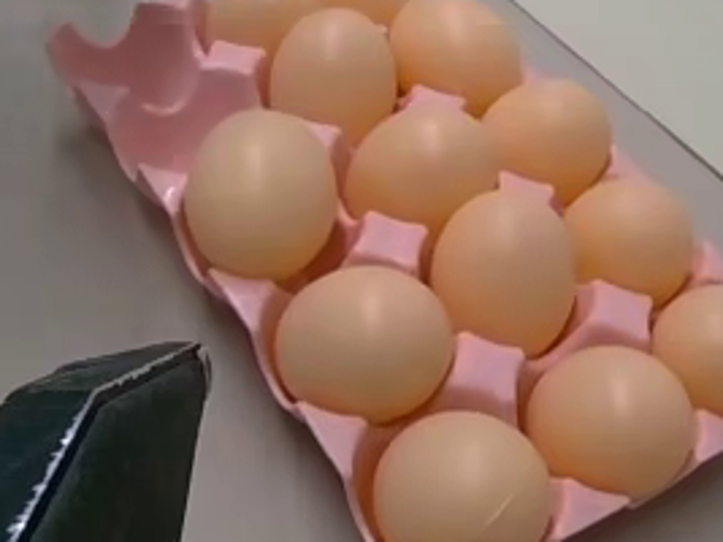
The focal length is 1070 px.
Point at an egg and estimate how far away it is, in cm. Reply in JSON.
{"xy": [461, 497], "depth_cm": 22.5}
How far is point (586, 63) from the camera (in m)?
0.415
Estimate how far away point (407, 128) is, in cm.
29.9
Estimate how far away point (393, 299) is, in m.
0.253
